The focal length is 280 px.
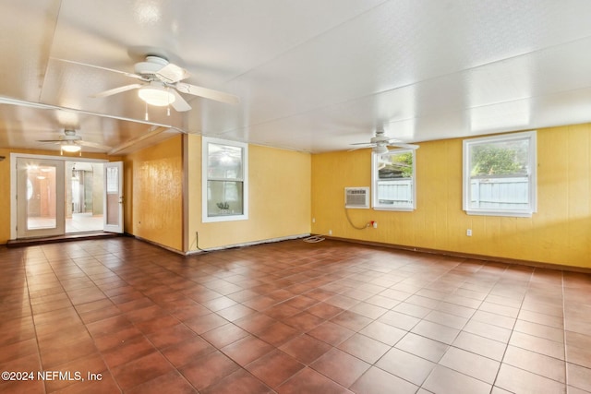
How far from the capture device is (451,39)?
2.07 m

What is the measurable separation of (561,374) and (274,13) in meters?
3.09

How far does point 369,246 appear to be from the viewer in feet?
20.9

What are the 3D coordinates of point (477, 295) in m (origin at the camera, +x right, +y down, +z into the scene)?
(2.18, 1.18, 3.29)

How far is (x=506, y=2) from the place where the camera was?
1.67 meters

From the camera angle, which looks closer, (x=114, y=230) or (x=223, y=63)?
(x=223, y=63)

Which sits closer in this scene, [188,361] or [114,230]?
[188,361]

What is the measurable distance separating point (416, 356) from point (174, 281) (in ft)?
10.0

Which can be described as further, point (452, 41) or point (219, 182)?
point (219, 182)

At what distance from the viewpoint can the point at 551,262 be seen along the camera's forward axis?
449cm

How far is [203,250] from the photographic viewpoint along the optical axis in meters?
5.52

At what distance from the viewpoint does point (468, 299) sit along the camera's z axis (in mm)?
3184

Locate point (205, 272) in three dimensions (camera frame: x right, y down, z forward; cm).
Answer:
(-136, 115, 418)

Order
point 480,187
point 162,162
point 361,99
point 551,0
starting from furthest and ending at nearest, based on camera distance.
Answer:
point 162,162 > point 480,187 > point 361,99 > point 551,0

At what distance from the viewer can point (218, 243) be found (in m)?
5.75

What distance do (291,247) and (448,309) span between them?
12.1 feet

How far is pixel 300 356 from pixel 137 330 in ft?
4.83

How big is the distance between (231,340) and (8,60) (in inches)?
121

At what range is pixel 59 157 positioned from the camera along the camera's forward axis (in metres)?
7.26

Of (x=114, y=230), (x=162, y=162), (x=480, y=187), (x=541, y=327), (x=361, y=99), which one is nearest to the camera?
(x=541, y=327)

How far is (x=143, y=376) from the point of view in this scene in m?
1.82

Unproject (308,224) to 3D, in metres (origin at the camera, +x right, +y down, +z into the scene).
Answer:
(0.38, 0.78, 7.77)

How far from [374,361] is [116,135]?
608cm
